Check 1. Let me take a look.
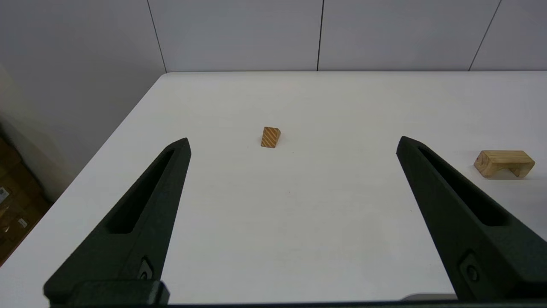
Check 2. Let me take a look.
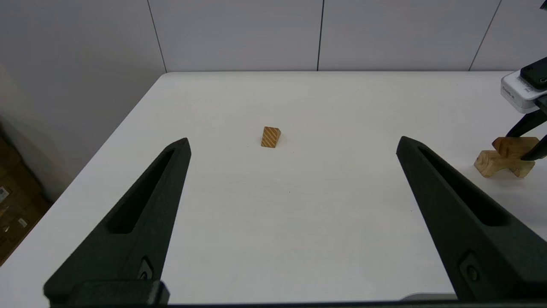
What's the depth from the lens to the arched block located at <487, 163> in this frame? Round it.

0.40 m

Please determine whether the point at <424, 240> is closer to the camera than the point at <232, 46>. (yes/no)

Yes

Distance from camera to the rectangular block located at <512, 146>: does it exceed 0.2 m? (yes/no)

Yes

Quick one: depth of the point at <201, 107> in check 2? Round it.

0.57 m

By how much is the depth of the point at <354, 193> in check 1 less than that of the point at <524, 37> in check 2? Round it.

0.29 m

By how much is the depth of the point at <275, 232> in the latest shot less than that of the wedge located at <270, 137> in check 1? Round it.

0.13 m

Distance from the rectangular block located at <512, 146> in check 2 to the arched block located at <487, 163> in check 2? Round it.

0.04 m

